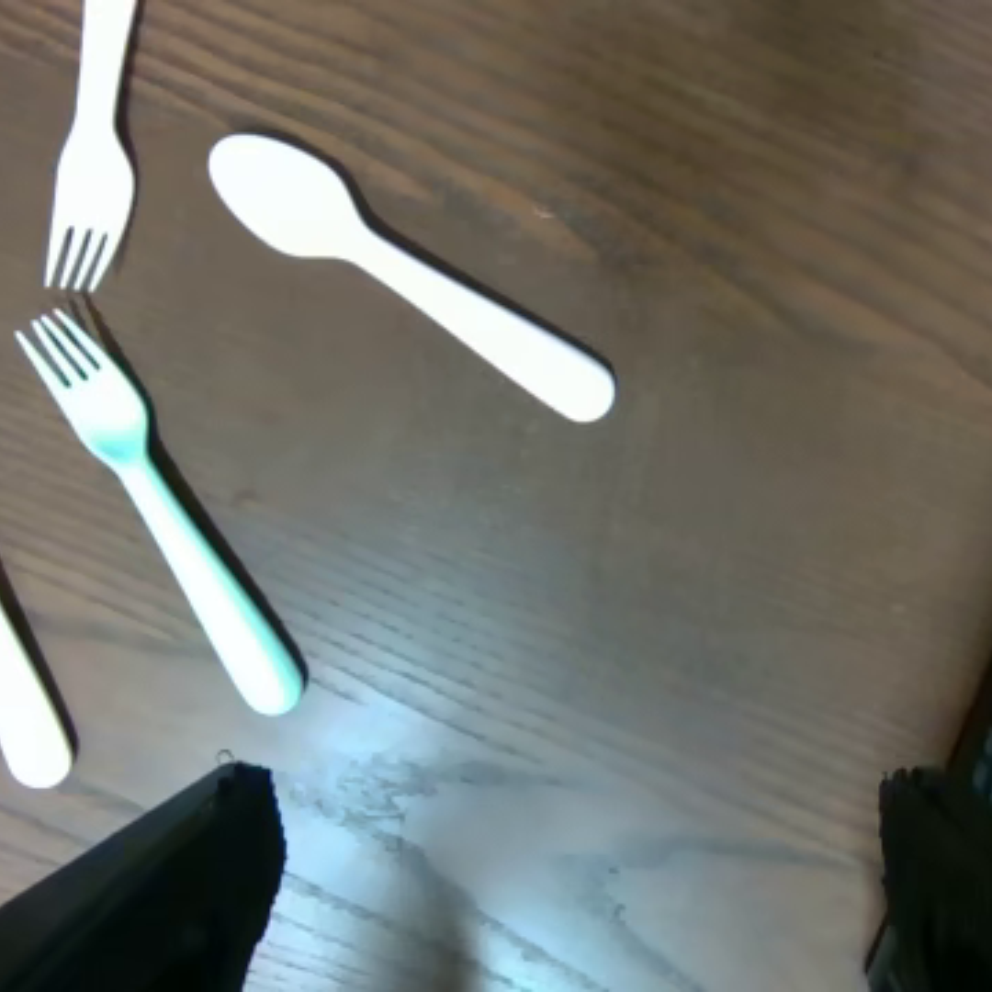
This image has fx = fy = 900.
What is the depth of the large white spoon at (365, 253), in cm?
31.5
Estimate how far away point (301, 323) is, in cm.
32.0
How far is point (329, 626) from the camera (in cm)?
32.8
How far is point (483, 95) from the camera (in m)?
0.316
